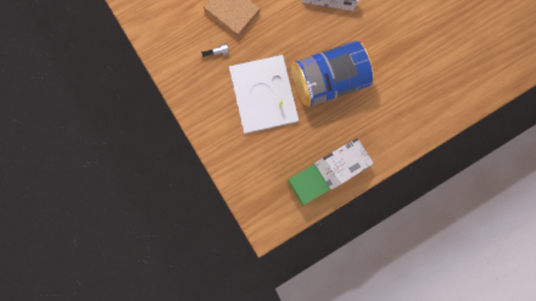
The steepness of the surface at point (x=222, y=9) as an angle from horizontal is 0°.
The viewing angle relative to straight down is 8°.
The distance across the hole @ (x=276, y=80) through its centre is 16 mm.
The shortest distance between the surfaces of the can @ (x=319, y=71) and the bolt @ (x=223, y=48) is 104 mm.
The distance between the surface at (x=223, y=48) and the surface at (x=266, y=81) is 86 mm.
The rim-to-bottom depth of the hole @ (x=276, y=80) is 7 mm.
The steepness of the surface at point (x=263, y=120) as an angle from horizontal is 1°.
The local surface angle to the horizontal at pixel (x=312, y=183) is 0°.
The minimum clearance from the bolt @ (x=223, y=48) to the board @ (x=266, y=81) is 20 mm.
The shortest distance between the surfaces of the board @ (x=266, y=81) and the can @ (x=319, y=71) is 7 mm.
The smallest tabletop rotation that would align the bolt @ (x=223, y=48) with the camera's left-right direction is 14°.
